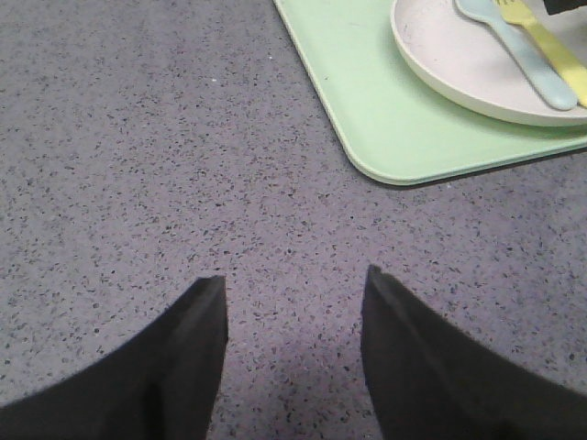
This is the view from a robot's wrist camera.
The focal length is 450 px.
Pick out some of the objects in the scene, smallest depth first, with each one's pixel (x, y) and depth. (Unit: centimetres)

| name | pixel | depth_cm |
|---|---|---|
| green tray | [390, 125] | 31.6 |
| light blue plastic spoon | [544, 79] | 33.6 |
| yellow plastic fork | [568, 66] | 34.7 |
| white plate | [460, 58] | 36.1 |

